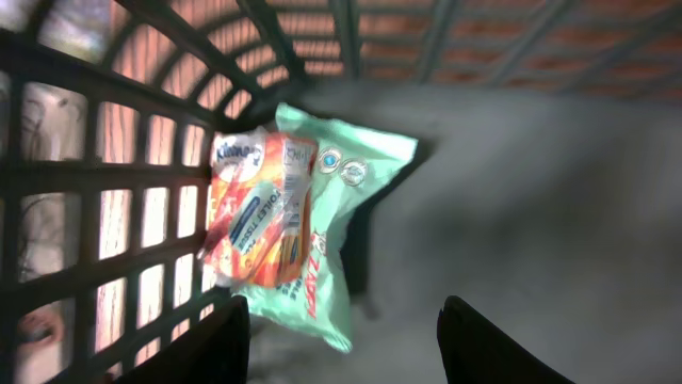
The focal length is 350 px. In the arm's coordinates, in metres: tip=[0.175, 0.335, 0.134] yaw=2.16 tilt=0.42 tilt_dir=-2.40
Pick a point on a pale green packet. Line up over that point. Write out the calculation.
Pale green packet: at (363, 155)
Going straight down, the gripper lands at: (354, 240)
Error right in the picture ≈ 0.005 m
Error up in the picture ≈ 0.049 m
Picture right, in the arm's axes = (cos(yaw), sin(yaw)) = (cos(2.16), sin(2.16)) = (-0.556, 0.831)
Picture up, in the arm's axes = (-sin(yaw), cos(yaw)) = (-0.831, -0.556)
Move = error right × picture right + error up × picture up = 0.005 × (-0.556, 0.831) + 0.049 × (-0.831, -0.556) = (-0.043, -0.023) m
Goal = tip + move = (0.175, 0.335) + (-0.043, -0.023) = (0.132, 0.312) m
Distance to move = √((-0.043)² + (-0.023)²) = 0.049 m
Already lined up (within 0.02 m)? 0.049 ≥ 0.02, so no
